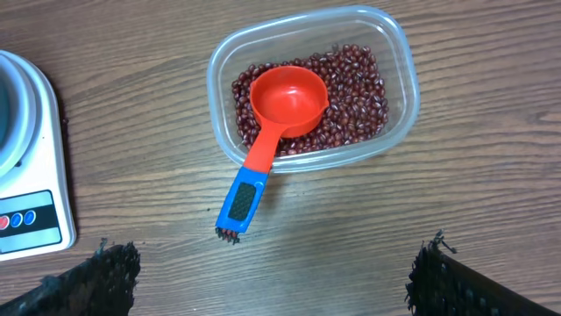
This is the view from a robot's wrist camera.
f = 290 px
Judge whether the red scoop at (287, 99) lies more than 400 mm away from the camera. no
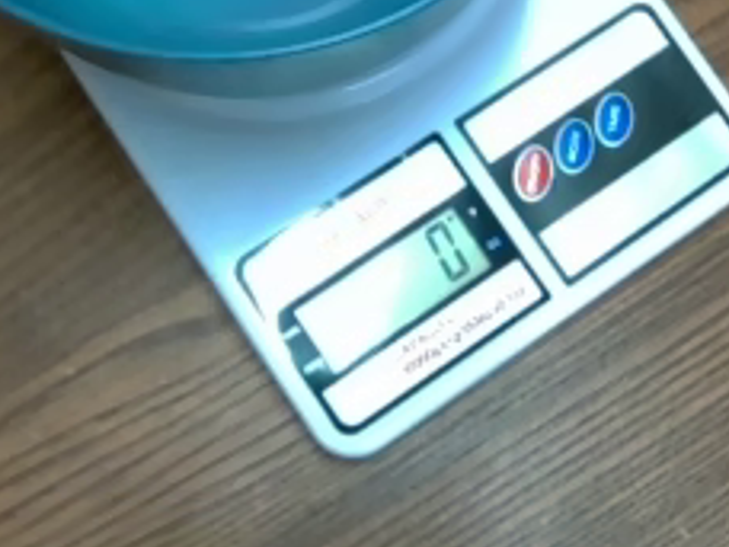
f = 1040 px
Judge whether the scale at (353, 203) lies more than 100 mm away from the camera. yes
